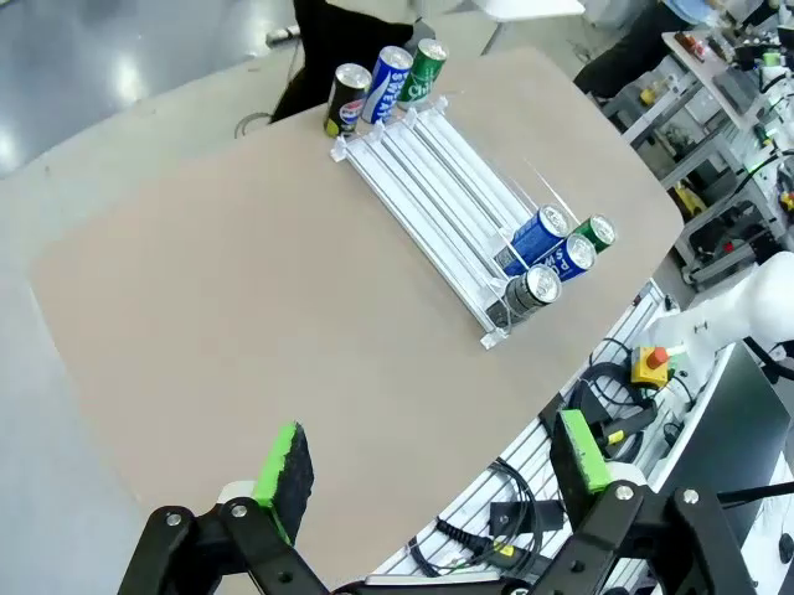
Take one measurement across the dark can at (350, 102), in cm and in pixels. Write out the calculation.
Physical span ≈ 5.0 cm
Edges: (330, 96), (363, 106)
Span in the image = √((363 - 330)² + (106 - 96)²) = 34 px
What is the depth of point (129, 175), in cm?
144.5
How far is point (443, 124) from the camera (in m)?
0.751
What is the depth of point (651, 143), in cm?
252.3
